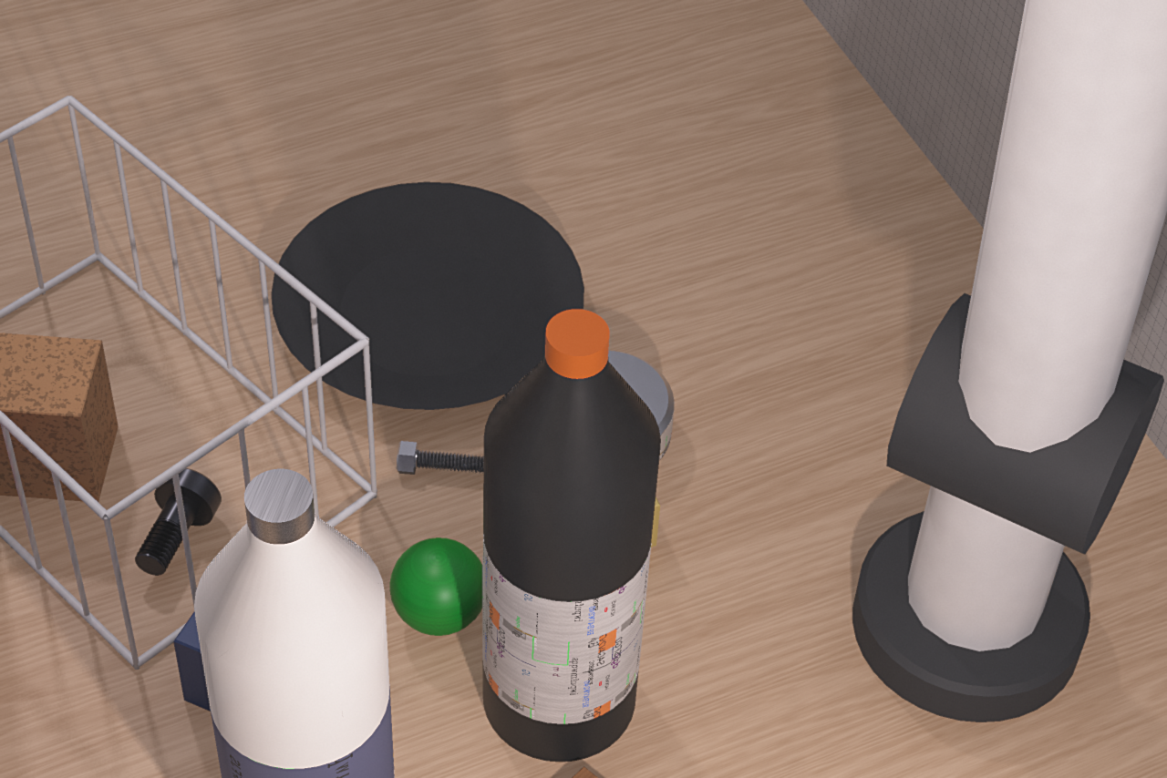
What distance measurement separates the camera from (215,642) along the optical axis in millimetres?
1021

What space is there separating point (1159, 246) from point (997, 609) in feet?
0.863

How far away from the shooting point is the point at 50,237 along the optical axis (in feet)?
4.963

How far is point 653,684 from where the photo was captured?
1.296m

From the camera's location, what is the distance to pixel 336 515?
136.1cm

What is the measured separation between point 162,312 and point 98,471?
0.476ft

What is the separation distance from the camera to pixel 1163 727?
1290 millimetres

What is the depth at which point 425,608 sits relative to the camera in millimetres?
1275

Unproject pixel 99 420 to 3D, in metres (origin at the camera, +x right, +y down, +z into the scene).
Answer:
(-0.292, 0.019, 1.354)

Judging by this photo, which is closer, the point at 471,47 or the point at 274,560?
the point at 274,560

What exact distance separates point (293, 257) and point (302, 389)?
0.252 metres

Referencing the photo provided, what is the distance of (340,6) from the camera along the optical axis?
1680mm

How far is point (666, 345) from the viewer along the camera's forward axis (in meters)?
1.469

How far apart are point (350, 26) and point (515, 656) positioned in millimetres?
639

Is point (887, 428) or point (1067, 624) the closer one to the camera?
point (1067, 624)

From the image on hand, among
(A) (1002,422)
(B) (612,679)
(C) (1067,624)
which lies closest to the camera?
(A) (1002,422)

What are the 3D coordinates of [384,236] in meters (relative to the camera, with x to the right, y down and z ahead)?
(-0.134, -0.103, 1.512)
